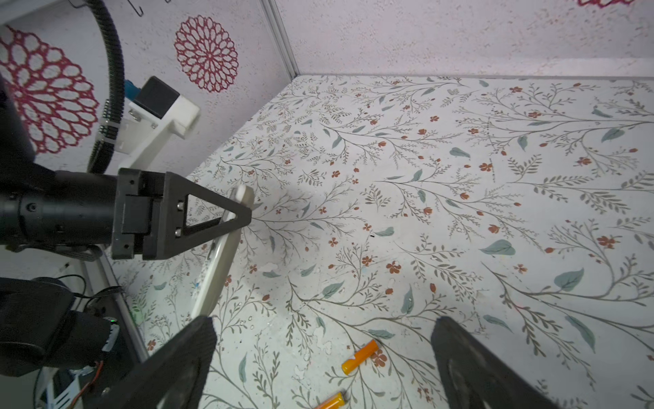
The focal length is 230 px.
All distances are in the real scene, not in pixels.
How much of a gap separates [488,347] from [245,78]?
2.695 ft

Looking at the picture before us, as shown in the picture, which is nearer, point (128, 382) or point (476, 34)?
point (128, 382)

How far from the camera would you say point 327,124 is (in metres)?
0.540

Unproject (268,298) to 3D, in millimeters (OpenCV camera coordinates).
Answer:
(-79, 131, 320)

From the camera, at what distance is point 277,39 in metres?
0.759

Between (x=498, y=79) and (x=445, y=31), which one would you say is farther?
(x=445, y=31)

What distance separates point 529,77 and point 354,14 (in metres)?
0.417

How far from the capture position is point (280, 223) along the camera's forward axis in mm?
398

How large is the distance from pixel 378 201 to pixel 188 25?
63.7cm

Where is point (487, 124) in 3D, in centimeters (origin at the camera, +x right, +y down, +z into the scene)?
(27.6, -11.9, 38.7)

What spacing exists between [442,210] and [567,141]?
20.1 centimetres

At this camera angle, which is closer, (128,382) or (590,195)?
(128,382)

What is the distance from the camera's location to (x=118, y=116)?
19.8cm

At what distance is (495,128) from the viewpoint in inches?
14.81

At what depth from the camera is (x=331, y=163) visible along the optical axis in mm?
453

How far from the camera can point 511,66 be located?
46.2cm

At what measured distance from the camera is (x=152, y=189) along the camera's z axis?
0.613 feet

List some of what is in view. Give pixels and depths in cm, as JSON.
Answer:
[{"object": "remote control", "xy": [219, 261], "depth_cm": 22.8}]
